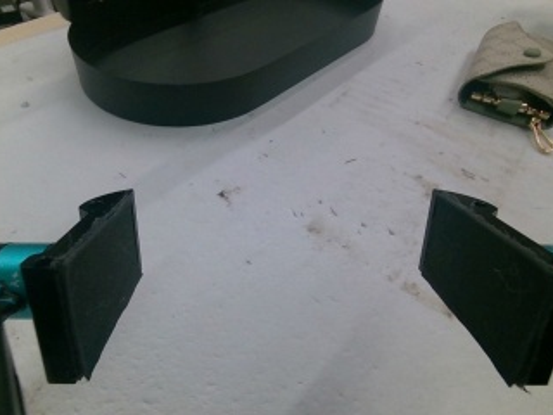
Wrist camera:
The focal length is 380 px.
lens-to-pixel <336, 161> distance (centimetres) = 22.6
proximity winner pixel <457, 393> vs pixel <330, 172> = pixel <457, 393>
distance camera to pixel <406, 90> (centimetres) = 29.1
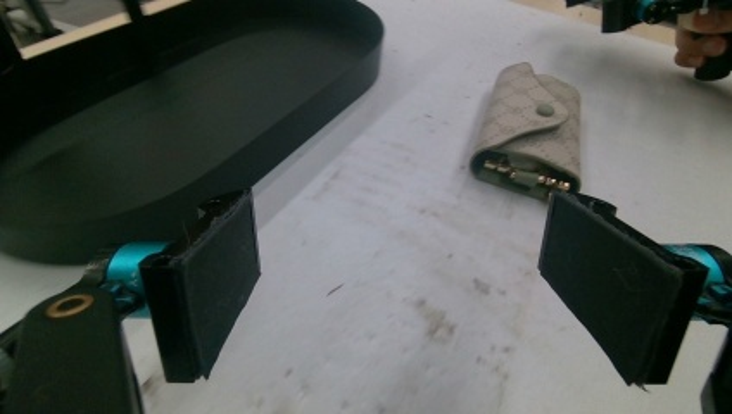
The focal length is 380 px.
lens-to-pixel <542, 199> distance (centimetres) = 22.0
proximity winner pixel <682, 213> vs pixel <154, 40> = pixel <682, 213>
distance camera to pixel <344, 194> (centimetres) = 21.2
